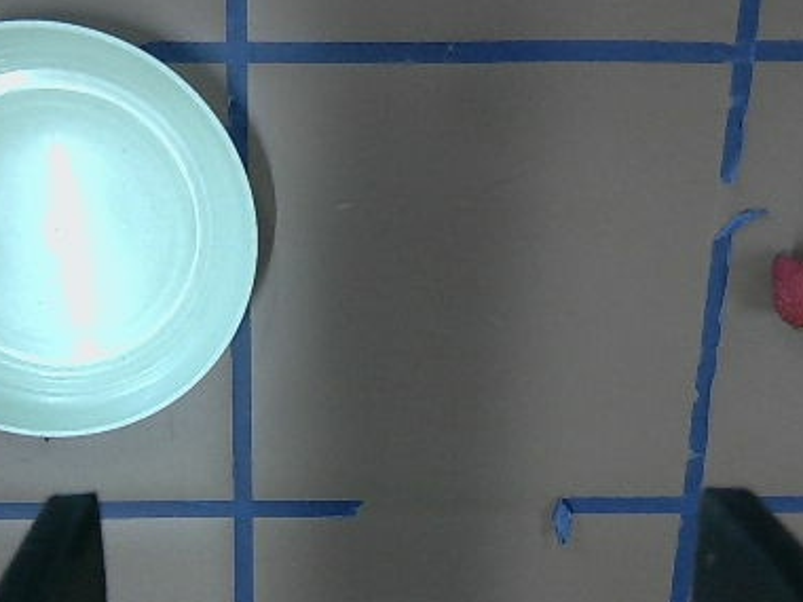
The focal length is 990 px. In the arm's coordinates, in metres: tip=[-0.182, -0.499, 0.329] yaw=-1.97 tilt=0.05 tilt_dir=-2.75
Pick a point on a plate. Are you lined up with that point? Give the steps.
Plate: pixel (43, 220)
Going straight down, the gripper lands at: (340, 192)
Offset right in the picture: about -0.144 m
Offset up in the picture: about -0.010 m
Picture right, in the arm's axes = (cos(yaw), sin(yaw)) = (cos(-1.97), sin(-1.97)) = (-0.389, -0.921)
Picture up, in the arm's axes = (-sin(yaw), cos(yaw)) = (0.921, -0.389)
Move = offset right * picture right + offset up * picture up = -0.144 * (-0.389, -0.921) + (-0.010) * (0.921, -0.389) = (0.047, 0.137) m
Goal = tip + move = (-0.182, -0.499) + (0.047, 0.137) = (-0.135, -0.362) m
Distance to move = sqrt(0.047^2 + 0.137^2) = 0.145 m
Lined up (within 0.02 m)? 0.145 >= 0.02, so no
